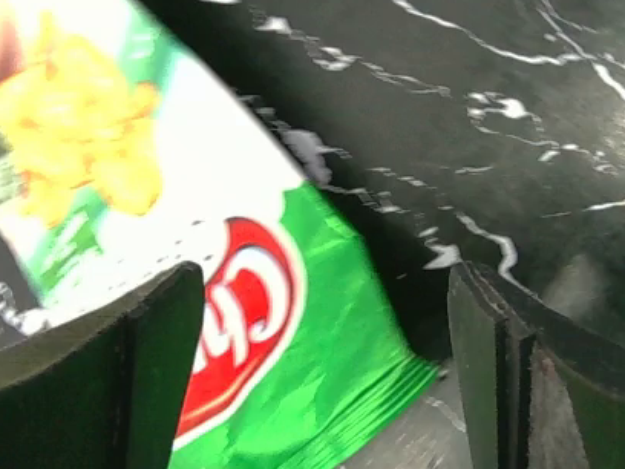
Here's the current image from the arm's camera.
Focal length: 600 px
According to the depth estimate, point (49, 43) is 26 centimeters from the camera.
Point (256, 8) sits 25 centimeters from the camera.
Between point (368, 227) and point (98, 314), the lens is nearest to point (98, 314).
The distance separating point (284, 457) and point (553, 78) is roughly 16 centimeters.
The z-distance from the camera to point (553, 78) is 18 centimeters.
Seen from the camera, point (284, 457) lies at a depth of 22 centimeters.
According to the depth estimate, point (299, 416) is 23 centimeters from the camera.
